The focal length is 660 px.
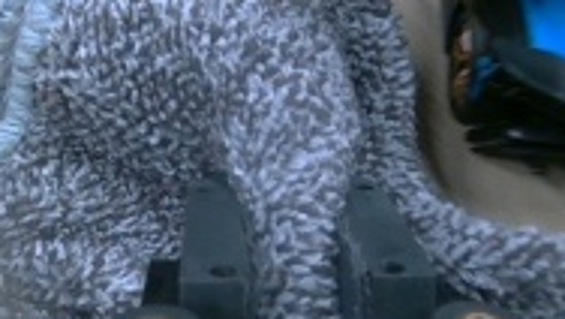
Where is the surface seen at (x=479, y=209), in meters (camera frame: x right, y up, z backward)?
(0.038, -0.010, -0.130)

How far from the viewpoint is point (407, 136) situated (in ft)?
0.37

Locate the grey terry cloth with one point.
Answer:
(190, 97)

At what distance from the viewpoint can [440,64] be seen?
14.8cm

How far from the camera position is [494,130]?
127mm

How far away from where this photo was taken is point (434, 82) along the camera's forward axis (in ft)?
0.48

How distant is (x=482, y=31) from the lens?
0.12m

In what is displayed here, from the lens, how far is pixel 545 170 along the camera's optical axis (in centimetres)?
13.4

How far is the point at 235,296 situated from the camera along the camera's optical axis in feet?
0.22

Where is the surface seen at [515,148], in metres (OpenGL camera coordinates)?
(0.043, 0.002, -0.127)

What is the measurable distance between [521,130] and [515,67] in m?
0.02

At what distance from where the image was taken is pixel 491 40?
113 mm
